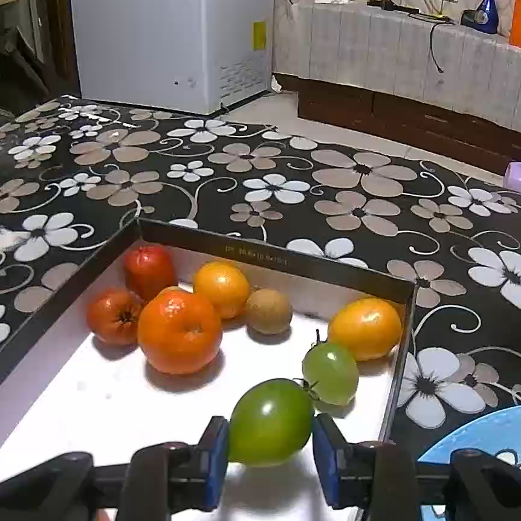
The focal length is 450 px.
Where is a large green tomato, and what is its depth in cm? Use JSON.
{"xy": [272, 415], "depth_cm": 13.6}
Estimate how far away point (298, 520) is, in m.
0.17
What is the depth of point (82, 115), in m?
0.54
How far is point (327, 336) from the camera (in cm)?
23.5
